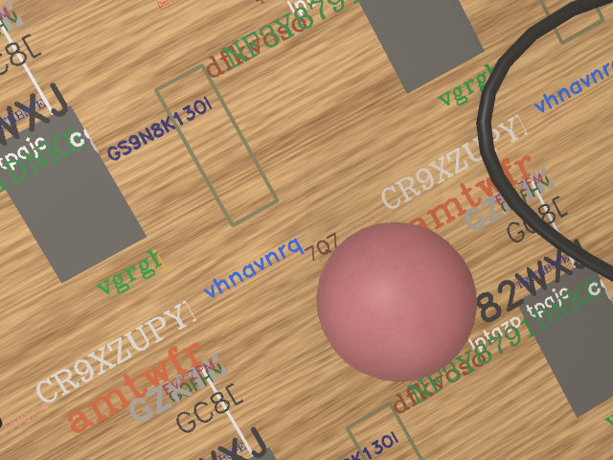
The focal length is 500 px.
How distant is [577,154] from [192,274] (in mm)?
171

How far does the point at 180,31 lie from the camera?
19.9cm

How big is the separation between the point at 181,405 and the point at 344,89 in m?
0.15

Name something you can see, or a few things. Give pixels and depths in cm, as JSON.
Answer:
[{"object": "ball", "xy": [397, 302], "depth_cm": 15.3}]

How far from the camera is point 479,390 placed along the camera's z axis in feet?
0.71

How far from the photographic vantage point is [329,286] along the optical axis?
0.17 m

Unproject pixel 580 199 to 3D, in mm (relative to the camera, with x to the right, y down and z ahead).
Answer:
(119, -13, 216)

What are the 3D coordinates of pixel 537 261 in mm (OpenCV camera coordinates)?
(100, 13, 216)

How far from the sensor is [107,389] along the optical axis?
0.661 ft

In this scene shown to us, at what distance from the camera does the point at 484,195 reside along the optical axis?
21.2 cm

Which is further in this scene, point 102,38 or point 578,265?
point 578,265

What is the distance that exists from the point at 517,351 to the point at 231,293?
126mm

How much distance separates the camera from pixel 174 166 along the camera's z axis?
0.20 m

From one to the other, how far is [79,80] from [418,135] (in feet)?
0.45

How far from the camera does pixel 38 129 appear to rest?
196mm

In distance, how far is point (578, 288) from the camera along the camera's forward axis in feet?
0.71
